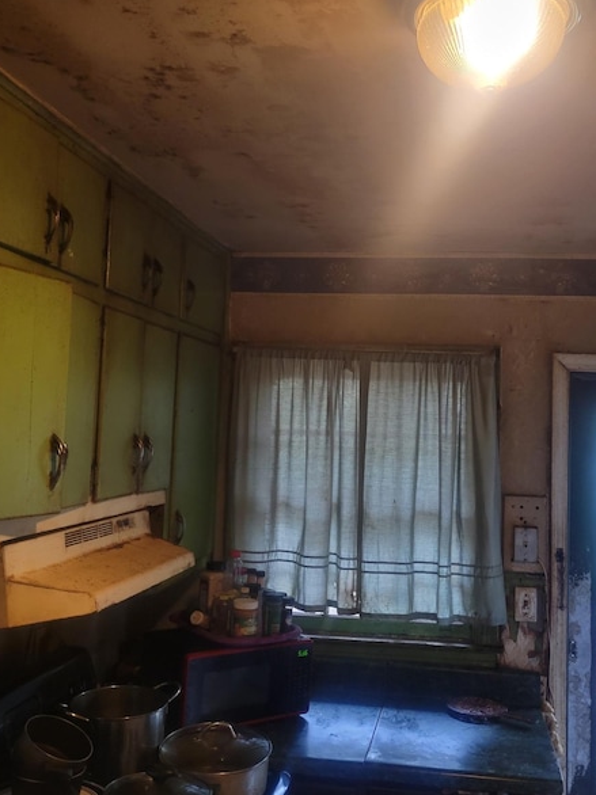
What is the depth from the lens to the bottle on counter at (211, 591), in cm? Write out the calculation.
Edge pixels: (217, 560), (208, 615)
True span across the line of sight ≈ 19.6 cm
Span in pixels = √((217 − 208)² + (615 − 560)²) = 56 px
Focal length ≈ 800 px
Distance from the camera = focal length × true span ÷ span in pixels = 800 × 19.6 ÷ 56 = 280.0 cm
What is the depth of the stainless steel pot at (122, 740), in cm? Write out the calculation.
Edge pixels: (65, 714), (168, 714)
True span across the line of sight ≈ 26.6 cm
Span in pixels = 168 − 65 = 103 px
Distance from the camera = focal length × true span ÷ span in pixels = 800 × 26.6 ÷ 103 = 206.6 cm
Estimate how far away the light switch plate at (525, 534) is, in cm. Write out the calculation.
Edge pixels: (526, 495), (524, 572)
True span across the line of sight ≈ 29.3 cm
Span in pixels = √((526 − 524)² + (572 − 495)²) = 77 px
Distance from the camera = focal length × true span ÷ span in pixels = 800 × 29.3 ÷ 77 = 304.4 cm
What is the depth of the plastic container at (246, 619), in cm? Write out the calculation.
Edge pixels: (246, 596), (246, 637)
True span across the line of sight ≈ 13.9 cm
Span in pixels = 637 − 596 = 41 px
Distance from the camera = focal length × true span ÷ span in pixels = 800 × 13.9 ÷ 41 = 271.2 cm
